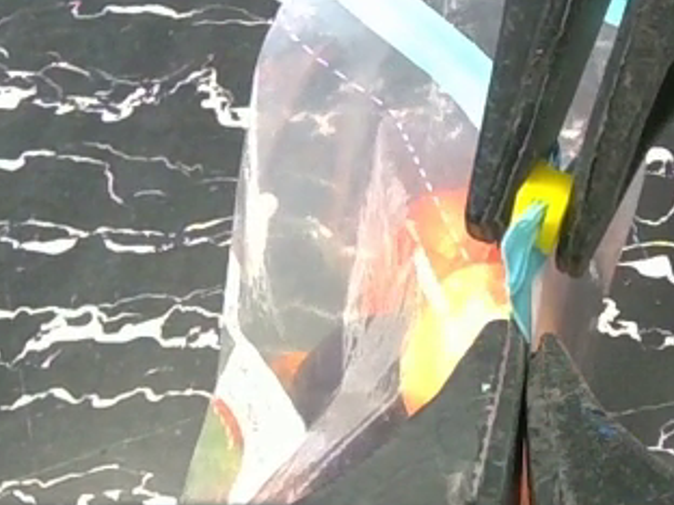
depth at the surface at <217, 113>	0.573 m.
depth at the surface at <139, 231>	0.521 m.
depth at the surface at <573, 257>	0.149 m.
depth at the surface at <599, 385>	0.423 m.
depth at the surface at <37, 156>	0.567 m.
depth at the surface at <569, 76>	0.144 m.
